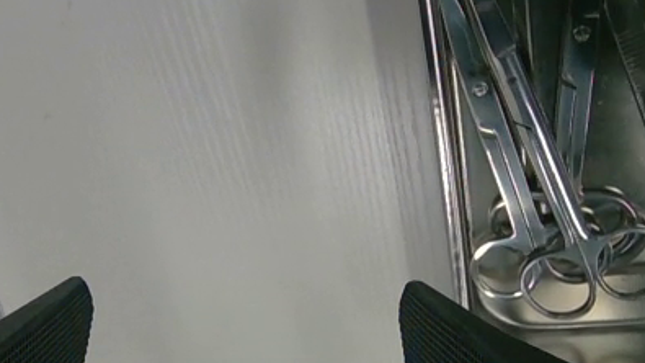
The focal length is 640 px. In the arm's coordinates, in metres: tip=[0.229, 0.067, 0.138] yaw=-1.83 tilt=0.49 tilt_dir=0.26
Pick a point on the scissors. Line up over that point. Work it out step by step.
Scissors: at (582, 249)
Going straight down, the gripper lands at: (329, 126)
Gap right in the image ≈ 0.103 m
Gap up in the image ≈ -0.039 m
Image right, in the arm's axes = (cos(yaw), sin(yaw)) = (cos(-1.83), sin(-1.83)) = (-0.256, -0.967)
Image up, in the arm's axes = (-sin(yaw), cos(yaw)) = (0.967, -0.256)
Move = gap right * image right + gap up * image up = 0.103 * (-0.256, -0.967) + (-0.039) * (0.967, -0.256) = (-0.064, -0.090) m
Goal = tip + move = (0.229, 0.067) + (-0.064, -0.090) = (0.165, -0.023) m
Distance to move = sqrt((-0.064)^2 + (-0.090)^2) = 0.110 m
Lined up to begin with (within 0.02 m)? 0.110 >= 0.02, so no
